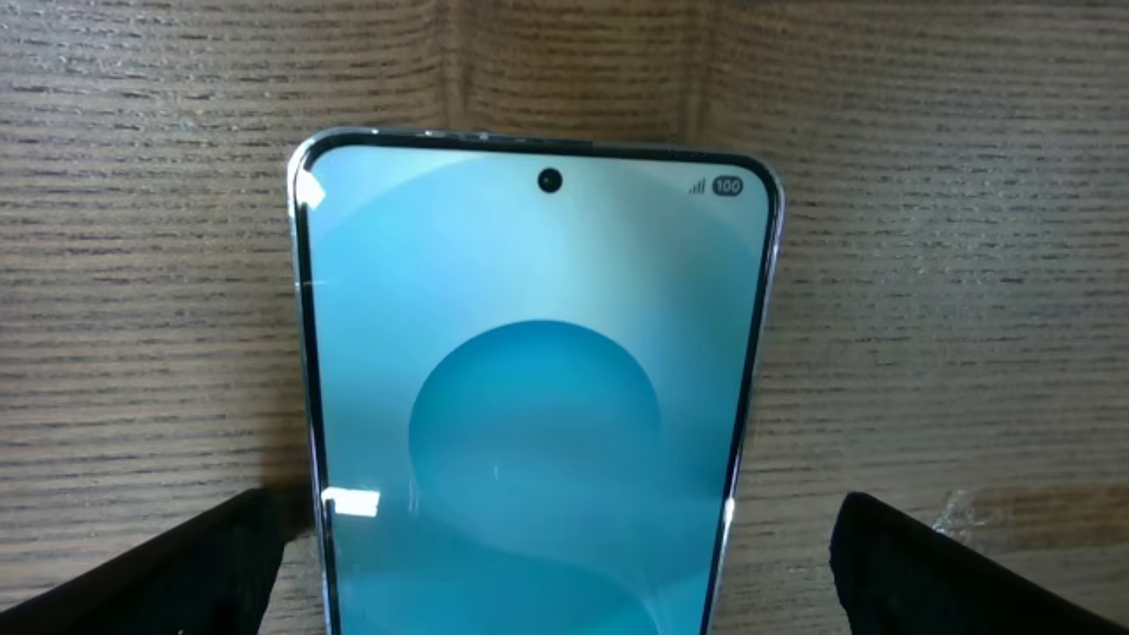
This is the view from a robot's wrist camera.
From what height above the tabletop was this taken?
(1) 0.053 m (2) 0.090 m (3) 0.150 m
2
